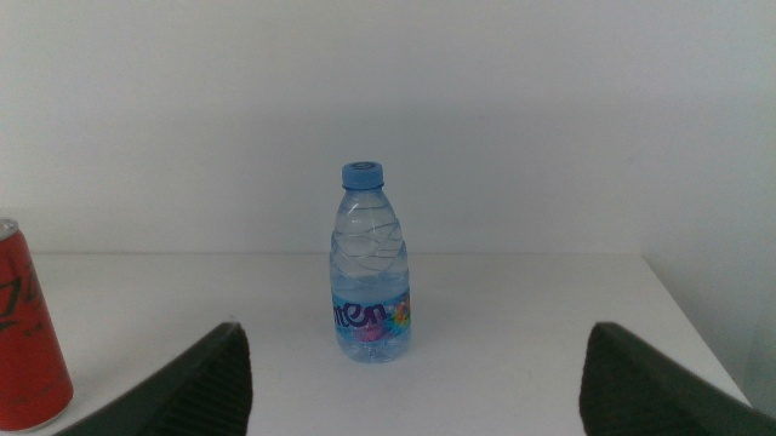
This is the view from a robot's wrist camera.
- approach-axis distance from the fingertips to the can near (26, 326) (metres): 0.229
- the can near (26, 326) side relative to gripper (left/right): left
